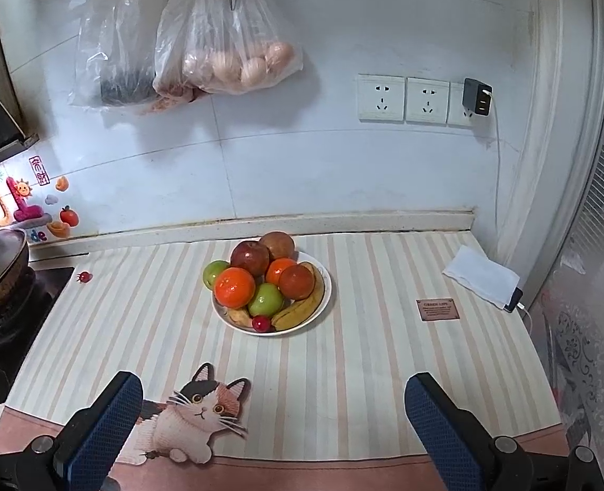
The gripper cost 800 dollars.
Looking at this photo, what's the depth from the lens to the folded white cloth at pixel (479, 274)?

57.5 centimetres

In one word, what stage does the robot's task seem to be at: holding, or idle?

Idle

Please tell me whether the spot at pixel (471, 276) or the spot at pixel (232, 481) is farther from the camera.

The spot at pixel (471, 276)

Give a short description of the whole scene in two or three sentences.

A plate of fruit sits on a counter covered with a striped mat that has a cartoon cat on it. Plastic bags hang against the tiled wall behind, near a row of power sockets with a charger plugged in. Two gripper fingers reach in from the bottom of the view, and part of a stove shows at the left.

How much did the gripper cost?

The gripper cost 800 dollars.

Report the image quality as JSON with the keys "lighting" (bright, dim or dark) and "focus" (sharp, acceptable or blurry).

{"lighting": "bright", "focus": "acceptable"}

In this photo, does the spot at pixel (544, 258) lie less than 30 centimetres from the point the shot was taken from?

No

